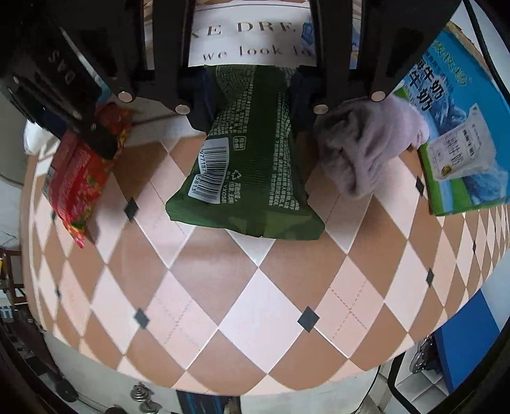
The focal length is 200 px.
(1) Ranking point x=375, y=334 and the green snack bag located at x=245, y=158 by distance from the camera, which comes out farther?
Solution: Point x=375, y=334.
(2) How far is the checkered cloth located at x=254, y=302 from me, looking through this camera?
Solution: ~4.5 in.
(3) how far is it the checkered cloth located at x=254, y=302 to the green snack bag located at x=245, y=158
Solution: ~3.6 in.
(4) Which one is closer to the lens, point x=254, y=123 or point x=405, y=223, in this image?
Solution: Point x=254, y=123.
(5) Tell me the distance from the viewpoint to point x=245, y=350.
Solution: ~4.2 in.
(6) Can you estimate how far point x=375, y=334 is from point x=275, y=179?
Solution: ~5.8 in.
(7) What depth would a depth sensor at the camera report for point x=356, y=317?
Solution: ~4.4 in.
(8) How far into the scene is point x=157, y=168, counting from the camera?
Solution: ~5.3 in.
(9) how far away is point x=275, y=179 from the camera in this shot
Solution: ~3.2 in.
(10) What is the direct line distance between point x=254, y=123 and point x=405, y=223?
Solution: ~5.7 in.
